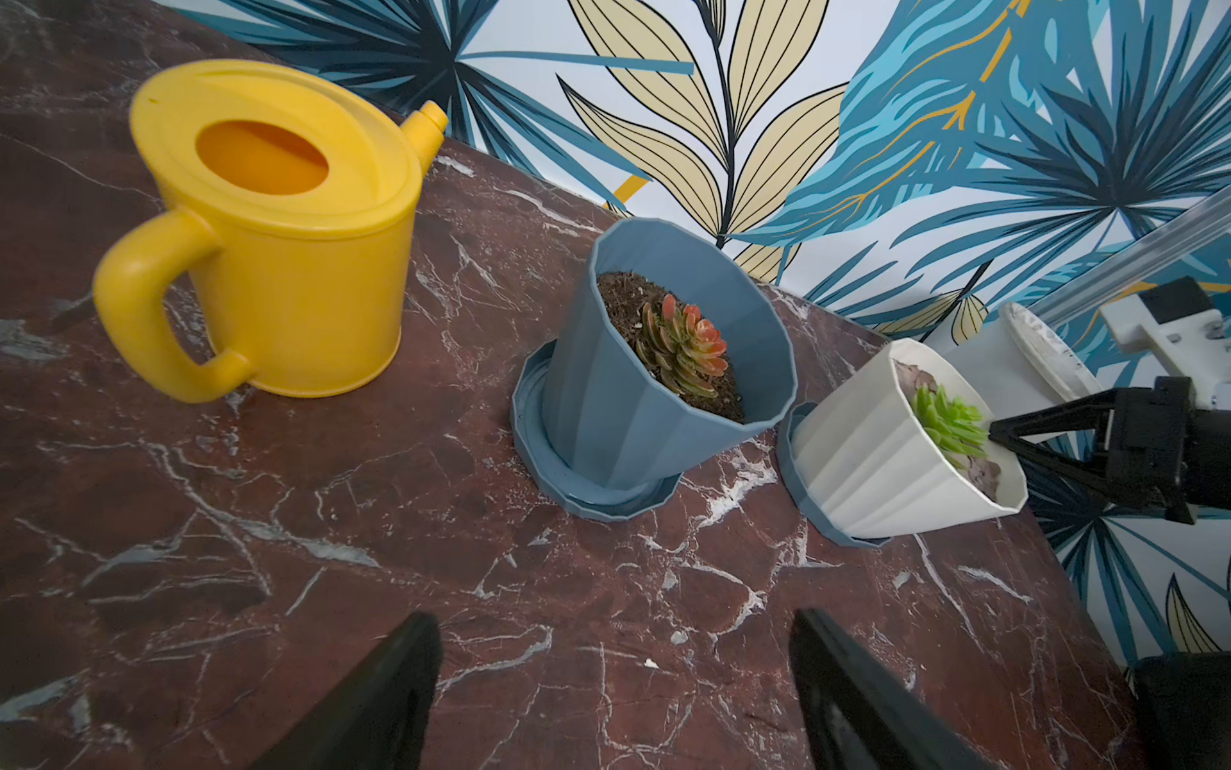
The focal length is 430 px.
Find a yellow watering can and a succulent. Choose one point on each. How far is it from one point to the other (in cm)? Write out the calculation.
Yellow watering can: pixel (288, 174), depth ≈ 18.9 cm
Succulent: pixel (677, 346), depth ≈ 25.0 cm
Offset across the image ≈ 19.0 cm
Depth offset = 25.0 - 18.9 = 6.1 cm
Total distance = √(offset across the image² + depth offset²) = √(19.0² + 6.1²) = 20.0 cm
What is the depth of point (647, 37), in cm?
39.0
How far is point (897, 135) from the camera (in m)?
0.471
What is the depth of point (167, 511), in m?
0.192
